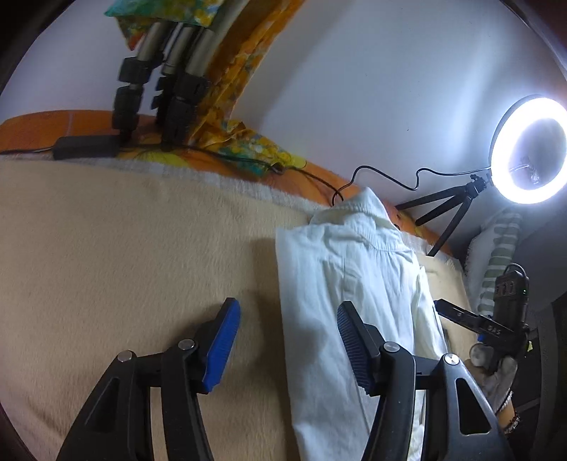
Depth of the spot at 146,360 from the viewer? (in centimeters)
6.4 cm.
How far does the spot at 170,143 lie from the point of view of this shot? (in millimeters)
152 mm.
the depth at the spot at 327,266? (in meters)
0.153 m.
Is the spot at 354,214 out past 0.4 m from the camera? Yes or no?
No.
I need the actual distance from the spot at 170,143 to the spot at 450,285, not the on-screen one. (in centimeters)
56.2 cm.
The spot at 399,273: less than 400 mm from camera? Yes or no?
Yes.
